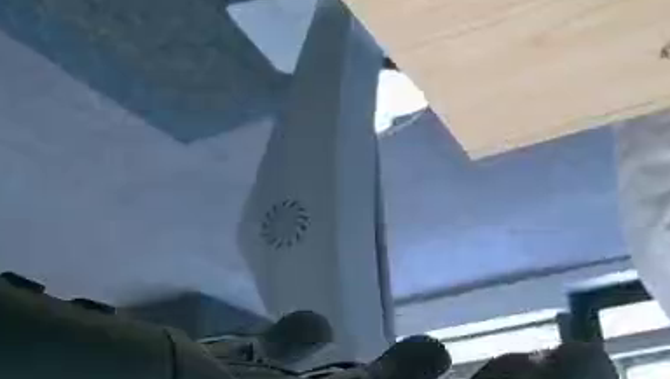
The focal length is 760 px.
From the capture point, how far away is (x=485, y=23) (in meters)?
0.464

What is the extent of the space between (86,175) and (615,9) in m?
2.020

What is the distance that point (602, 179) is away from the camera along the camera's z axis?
238.8cm

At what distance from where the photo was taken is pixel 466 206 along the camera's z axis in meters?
2.576

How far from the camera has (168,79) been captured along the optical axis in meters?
1.818

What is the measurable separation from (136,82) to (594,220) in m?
1.727

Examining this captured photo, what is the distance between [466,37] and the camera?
47.6 centimetres

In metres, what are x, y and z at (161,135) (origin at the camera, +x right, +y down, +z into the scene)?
(-0.455, -0.144, 2.062)

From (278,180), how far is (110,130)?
32.05 inches

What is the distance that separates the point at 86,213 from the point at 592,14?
7.487 feet

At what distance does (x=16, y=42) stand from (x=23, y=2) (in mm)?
147

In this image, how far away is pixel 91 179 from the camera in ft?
7.542

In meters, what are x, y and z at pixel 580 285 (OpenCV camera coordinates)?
(1.147, 0.449, 3.434)

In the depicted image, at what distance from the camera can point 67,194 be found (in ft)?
7.854

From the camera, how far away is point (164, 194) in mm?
2415

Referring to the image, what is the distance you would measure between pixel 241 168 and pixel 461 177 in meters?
0.678

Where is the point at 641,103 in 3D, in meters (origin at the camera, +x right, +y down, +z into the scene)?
(0.237, -0.066, 0.562)

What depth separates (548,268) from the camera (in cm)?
321.9
